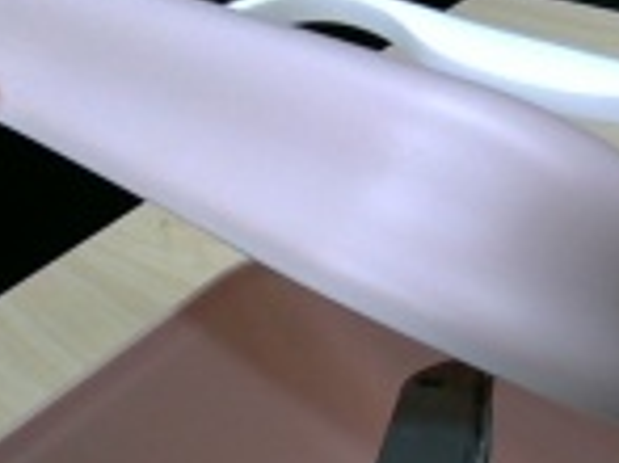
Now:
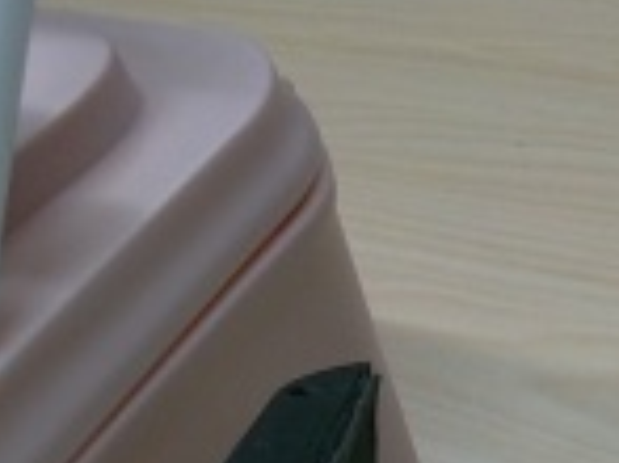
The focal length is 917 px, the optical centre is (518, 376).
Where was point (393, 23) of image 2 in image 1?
out of view
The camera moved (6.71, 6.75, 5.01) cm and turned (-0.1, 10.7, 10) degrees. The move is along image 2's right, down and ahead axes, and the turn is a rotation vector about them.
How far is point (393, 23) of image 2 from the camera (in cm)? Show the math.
In image 1: out of view, so can't triangulate
Depth ≈ 47.0 cm
